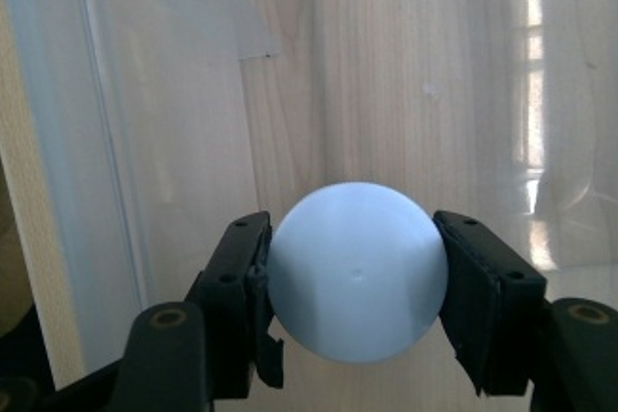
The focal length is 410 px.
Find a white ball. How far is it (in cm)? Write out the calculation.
Position in the image: (358, 272)
Endpoints: (358, 183), (358, 361)
Size in the image = 361 - 183 = 178 px
Physical size: about 3.9 cm
Depth = focal length * physical size / size in the image = 410 * 3.9 / 178 = 9.0 cm
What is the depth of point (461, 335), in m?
0.084
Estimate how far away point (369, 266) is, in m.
0.089
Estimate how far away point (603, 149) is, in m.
0.149
